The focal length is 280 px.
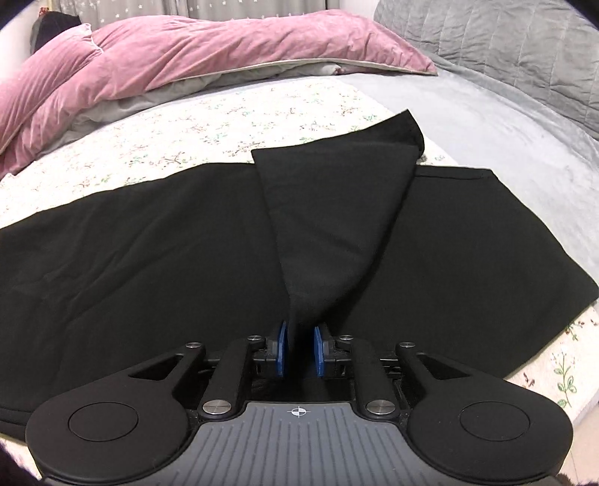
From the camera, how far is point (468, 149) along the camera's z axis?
13.45 inches

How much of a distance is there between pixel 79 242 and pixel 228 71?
1.903 feet

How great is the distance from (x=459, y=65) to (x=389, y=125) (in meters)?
0.786

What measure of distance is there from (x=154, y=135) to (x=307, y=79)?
0.407m

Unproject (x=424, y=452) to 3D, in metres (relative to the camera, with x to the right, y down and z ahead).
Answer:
(0.023, 0.037, 0.040)

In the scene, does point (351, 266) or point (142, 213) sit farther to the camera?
point (142, 213)

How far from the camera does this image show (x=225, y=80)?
59.6cm

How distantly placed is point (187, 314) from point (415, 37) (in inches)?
53.44

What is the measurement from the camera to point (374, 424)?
0.050 metres

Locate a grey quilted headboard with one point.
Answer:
(505,44)

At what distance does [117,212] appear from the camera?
240 mm

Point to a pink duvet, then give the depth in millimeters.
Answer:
(187, 56), 522 millimeters

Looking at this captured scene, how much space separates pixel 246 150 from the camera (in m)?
0.326

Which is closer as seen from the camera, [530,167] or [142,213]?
[142,213]

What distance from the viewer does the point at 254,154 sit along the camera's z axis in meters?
0.262

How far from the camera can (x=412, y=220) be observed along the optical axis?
0.724ft

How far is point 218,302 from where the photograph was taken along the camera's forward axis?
159mm

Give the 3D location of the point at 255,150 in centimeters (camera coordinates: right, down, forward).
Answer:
(-4.9, -11.0, 26.7)
